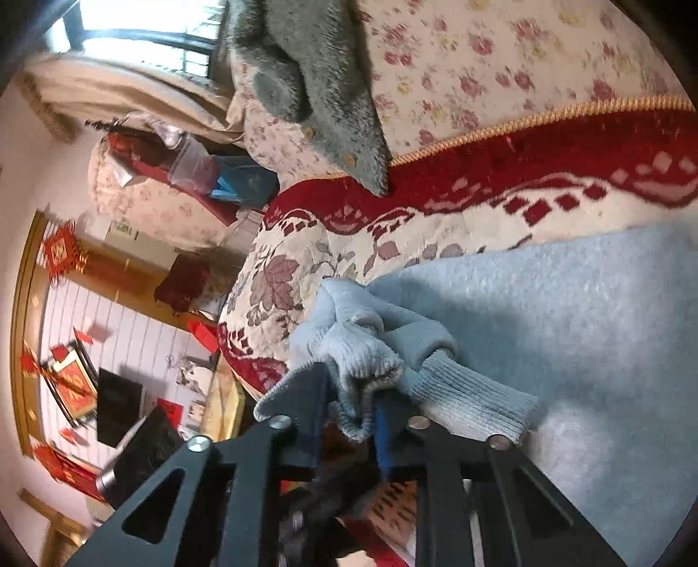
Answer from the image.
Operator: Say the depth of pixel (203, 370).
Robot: 178.0cm.
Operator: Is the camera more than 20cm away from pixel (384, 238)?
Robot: Yes.
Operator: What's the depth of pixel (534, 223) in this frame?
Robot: 18.3cm.
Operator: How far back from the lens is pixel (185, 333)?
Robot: 174.9cm.
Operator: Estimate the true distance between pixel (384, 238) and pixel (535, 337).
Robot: 31.4cm.
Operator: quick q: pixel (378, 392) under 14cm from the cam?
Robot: Yes.
